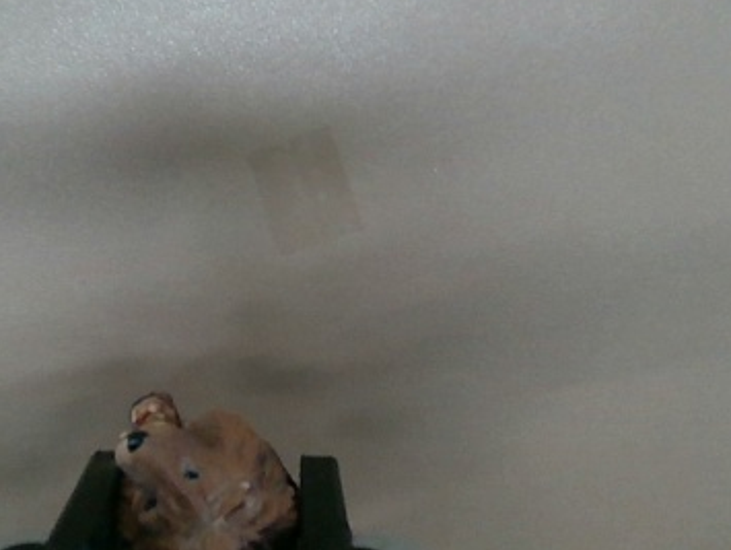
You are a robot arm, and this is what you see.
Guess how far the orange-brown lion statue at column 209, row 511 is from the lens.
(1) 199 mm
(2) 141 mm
(2) 141 mm
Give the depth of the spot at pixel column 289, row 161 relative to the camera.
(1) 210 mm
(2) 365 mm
(1) 210 mm
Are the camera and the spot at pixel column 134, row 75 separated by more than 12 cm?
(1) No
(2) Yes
(2) Yes
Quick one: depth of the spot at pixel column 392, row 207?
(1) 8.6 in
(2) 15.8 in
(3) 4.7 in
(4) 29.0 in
(1) 8.6 in
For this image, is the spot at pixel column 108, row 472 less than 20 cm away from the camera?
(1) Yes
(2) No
(1) Yes
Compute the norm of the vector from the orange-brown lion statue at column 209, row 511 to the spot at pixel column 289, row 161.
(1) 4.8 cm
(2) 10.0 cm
(2) 10.0 cm
